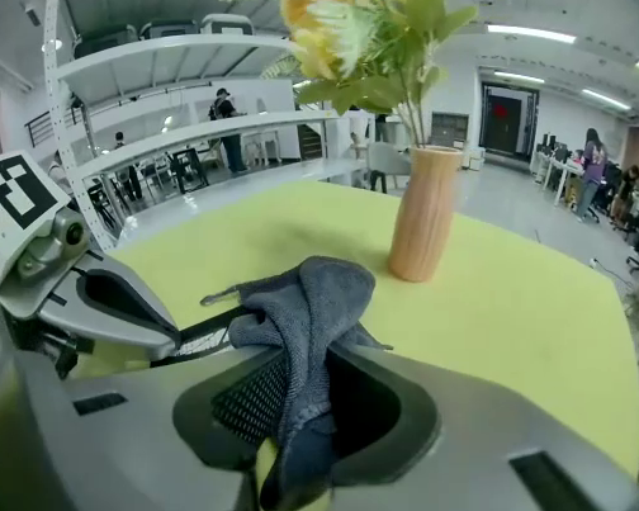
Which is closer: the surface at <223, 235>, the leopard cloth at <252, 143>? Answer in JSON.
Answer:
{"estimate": null}
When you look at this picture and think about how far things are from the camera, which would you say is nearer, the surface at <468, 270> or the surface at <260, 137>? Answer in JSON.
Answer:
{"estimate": "surface at <468, 270>"}
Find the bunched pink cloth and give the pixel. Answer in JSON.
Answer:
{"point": null}
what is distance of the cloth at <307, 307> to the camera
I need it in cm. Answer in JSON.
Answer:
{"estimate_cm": 10.8}
